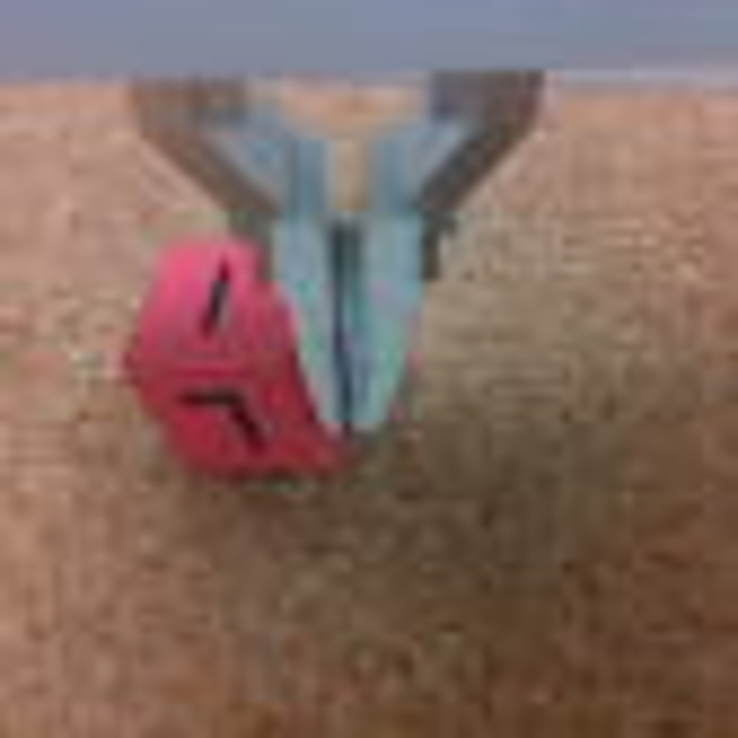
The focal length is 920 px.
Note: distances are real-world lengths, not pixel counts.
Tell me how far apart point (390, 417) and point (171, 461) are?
1.95 inches

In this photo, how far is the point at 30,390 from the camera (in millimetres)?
217

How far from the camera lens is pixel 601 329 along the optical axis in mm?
221

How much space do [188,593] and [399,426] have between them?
0.058 meters

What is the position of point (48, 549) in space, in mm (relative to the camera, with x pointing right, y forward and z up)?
(-68, 191, -37)

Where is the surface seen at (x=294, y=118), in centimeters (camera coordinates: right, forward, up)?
(-2.5, 27.4, 7.5)

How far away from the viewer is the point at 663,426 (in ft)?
0.668

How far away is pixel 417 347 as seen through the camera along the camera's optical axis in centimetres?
22.0

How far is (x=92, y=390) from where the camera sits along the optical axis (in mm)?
216

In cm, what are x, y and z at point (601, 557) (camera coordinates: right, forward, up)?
(4.5, 18.5, -3.8)

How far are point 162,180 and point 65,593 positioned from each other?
4.85 inches

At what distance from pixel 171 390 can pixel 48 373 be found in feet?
0.210

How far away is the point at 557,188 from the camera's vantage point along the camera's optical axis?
25.2cm

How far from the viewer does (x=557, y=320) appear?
224 millimetres

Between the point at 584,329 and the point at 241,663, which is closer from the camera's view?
the point at 241,663

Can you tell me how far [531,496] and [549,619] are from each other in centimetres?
2.7

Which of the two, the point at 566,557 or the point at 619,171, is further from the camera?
the point at 619,171

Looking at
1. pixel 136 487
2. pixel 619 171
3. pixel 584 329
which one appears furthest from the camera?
pixel 619 171

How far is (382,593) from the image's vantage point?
18.3 centimetres

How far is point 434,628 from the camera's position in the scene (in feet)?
0.584

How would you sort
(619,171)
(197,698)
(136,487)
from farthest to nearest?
(619,171) → (136,487) → (197,698)

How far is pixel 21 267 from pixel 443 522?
131 millimetres
